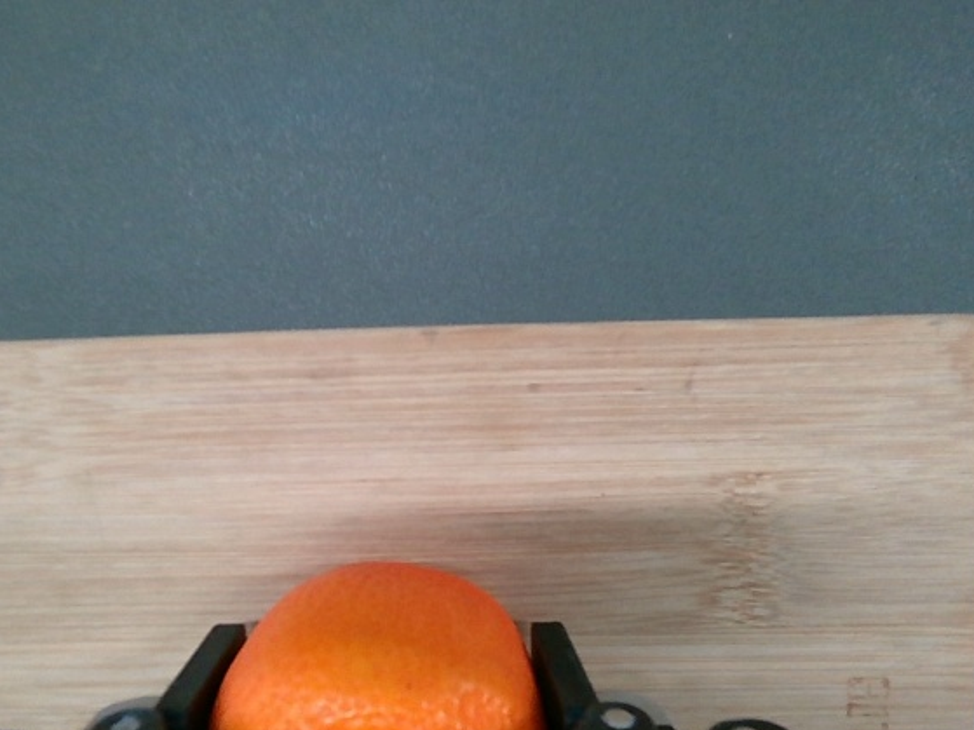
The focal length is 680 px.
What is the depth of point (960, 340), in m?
0.151
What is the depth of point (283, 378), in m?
0.157
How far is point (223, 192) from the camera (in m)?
0.166
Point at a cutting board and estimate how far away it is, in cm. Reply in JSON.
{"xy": [739, 504], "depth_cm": 15.5}
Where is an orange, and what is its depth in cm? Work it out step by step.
Location: (377, 697)
Edge pixels: (218, 699), (537, 699)
Size in the image = 537 − 218 = 319 px
Real size ≈ 5.6 cm
Distance from the camera = focal length × real size / size in the image = 680 × 5.6 / 319 = 11.9 cm
